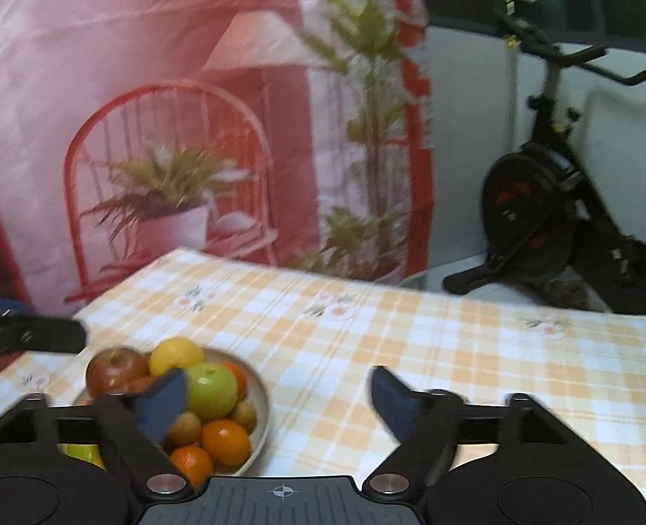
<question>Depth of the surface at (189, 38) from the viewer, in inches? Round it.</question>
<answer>23 inches</answer>
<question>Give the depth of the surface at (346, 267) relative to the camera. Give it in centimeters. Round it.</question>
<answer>98 centimeters</answer>
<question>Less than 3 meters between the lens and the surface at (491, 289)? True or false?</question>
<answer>true</answer>
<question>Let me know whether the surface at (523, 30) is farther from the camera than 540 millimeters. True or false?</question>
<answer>true</answer>
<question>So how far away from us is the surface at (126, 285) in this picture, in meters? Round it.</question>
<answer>0.56 meters</answer>
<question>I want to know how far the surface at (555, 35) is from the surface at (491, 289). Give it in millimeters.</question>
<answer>1172 millimeters</answer>
